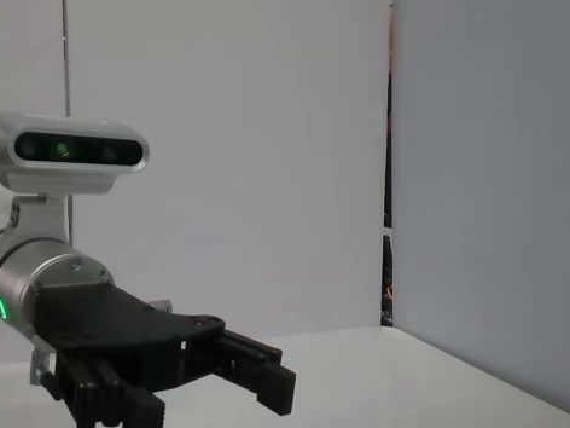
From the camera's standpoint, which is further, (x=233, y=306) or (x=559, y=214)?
(x=233, y=306)

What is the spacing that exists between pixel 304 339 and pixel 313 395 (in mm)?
199

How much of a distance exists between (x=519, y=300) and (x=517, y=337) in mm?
40

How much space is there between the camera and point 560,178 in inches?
27.21

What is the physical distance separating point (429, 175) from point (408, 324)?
0.200 metres

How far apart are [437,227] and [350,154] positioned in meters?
0.144

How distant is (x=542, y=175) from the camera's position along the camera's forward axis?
2.334ft

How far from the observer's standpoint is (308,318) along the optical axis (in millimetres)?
937

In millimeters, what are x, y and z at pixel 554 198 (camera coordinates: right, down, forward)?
(255, -15, 701)

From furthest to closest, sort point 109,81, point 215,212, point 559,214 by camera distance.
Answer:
1. point 215,212
2. point 109,81
3. point 559,214

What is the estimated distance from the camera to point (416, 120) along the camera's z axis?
35.11 inches

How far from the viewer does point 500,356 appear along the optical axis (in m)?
0.791

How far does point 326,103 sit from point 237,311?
278mm

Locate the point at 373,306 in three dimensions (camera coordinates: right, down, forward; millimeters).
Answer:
(118, 123, 976)

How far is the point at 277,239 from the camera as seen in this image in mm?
902

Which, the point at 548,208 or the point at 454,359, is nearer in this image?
the point at 548,208

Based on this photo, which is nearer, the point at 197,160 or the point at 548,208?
the point at 548,208

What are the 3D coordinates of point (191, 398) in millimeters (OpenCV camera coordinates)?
(-90, 176, 704)

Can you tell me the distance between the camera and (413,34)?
882mm

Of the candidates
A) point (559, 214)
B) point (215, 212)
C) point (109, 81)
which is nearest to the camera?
point (559, 214)

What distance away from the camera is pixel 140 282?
839 mm

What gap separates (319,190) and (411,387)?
275 millimetres

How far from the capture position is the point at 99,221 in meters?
0.808
